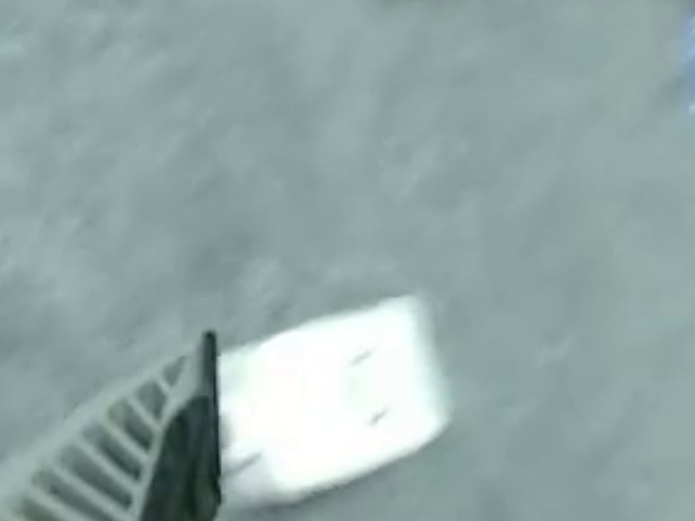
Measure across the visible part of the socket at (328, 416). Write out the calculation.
Actual size ≈ 3.1 cm
Opposite edges: (301, 325), (348, 483)
Size in pixels = √((348 - 301)² + (483 - 325)²) = 165 px
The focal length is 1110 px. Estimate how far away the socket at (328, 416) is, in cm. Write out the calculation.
Distance from the camera = focal length · actual size / size in pixels = 1110 · 3.1 / 165 = 20.9 cm
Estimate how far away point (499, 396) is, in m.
0.283
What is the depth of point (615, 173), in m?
0.366
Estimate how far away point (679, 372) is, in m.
0.357
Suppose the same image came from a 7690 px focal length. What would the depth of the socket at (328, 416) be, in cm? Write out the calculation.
Distance from the camera = focal length · actual size / size in pixels = 7690 · 3.1 / 165 = 144.5 cm
